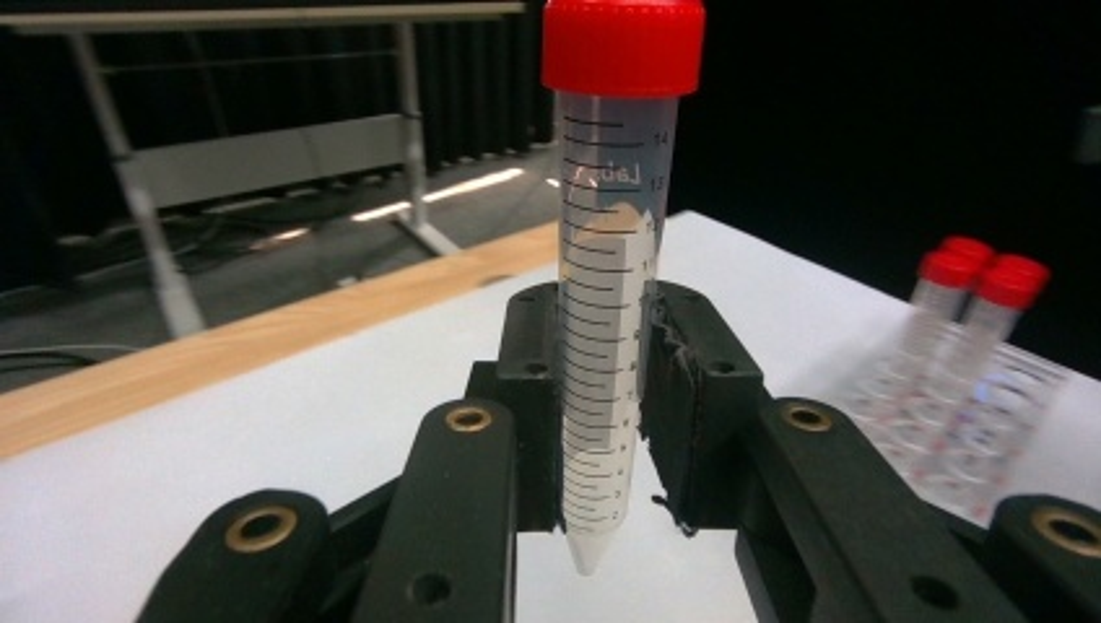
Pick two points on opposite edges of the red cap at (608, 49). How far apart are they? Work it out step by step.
True size ~ 1.8 cm
Edge pixels: (544, 49), (699, 49)
Apparent size = 699 - 544 = 155 px
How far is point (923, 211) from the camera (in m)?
0.839
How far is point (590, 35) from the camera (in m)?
0.061
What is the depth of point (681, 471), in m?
0.078
